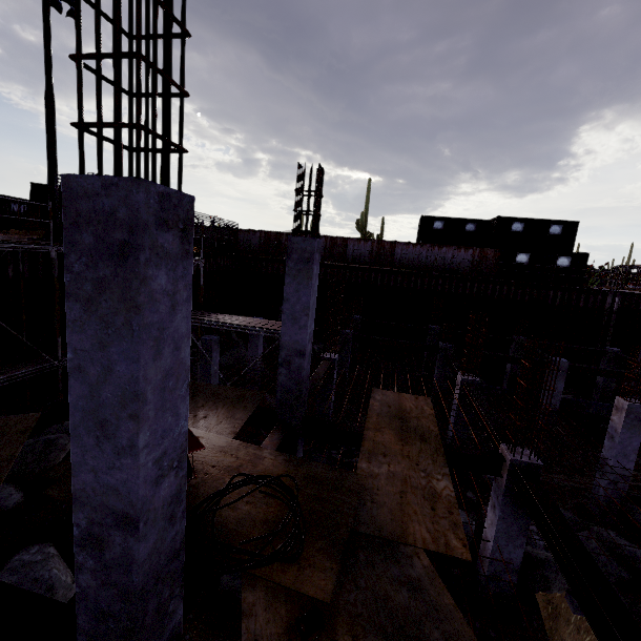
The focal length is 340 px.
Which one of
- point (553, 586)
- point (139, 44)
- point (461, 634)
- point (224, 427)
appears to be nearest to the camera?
point (139, 44)

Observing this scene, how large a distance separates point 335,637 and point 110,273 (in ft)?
13.2

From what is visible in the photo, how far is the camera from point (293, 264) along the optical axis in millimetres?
7104

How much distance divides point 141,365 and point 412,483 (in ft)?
17.1

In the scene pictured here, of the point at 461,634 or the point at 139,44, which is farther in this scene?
the point at 461,634

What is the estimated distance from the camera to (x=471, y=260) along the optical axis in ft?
87.7

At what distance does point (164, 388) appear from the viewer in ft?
8.61

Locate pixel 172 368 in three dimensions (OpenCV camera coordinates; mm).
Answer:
(-1184, 380, 2696)

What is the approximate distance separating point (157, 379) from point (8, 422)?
6.53 m

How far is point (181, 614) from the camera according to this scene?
133 inches

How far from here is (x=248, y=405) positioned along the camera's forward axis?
8.33 m

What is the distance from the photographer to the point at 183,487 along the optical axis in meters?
3.10

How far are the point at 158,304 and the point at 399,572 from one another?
4.29 m

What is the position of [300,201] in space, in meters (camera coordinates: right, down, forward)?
(-0.45, -2.58, 7.22)

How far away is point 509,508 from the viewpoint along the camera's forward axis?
7.00 metres

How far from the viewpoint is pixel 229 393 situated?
8.89 m

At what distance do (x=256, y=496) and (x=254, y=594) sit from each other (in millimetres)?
1464

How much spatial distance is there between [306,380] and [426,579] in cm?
436

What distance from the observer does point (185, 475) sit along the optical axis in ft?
10.2

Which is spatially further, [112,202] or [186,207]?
[186,207]

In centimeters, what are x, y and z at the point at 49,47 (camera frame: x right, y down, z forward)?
(-1037, -1046, 1267)

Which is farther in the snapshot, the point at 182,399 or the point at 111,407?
the point at 182,399

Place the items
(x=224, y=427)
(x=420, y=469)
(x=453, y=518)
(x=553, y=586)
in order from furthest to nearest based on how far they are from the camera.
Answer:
(x=553, y=586) → (x=224, y=427) → (x=420, y=469) → (x=453, y=518)
